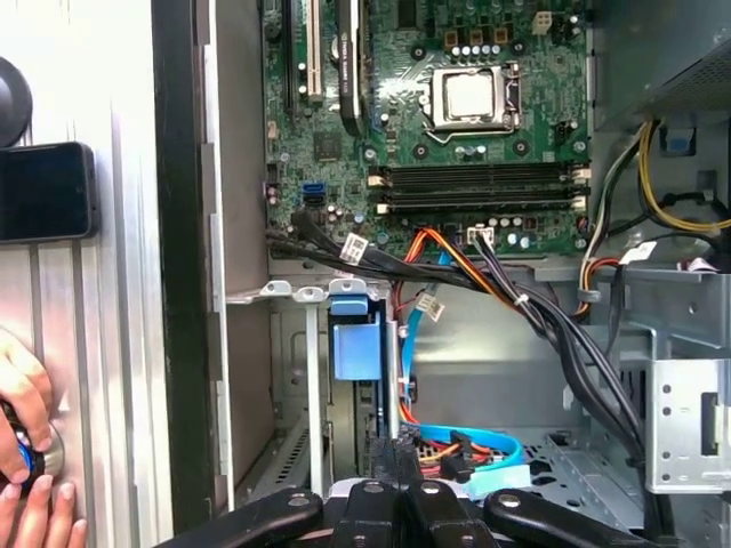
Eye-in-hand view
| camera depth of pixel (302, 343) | 14.6 inches |
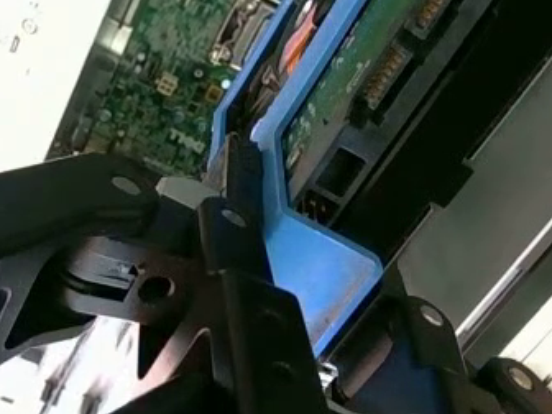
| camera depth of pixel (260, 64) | 8.8 inches |
